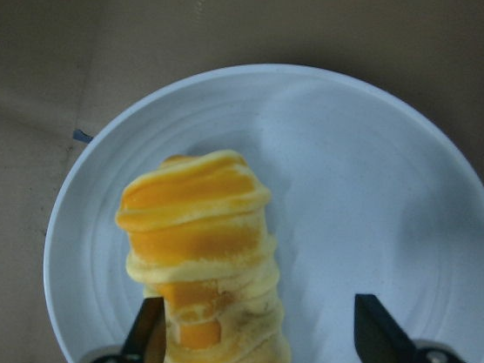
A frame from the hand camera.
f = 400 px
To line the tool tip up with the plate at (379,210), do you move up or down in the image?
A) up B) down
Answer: A
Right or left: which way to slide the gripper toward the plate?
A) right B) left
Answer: A
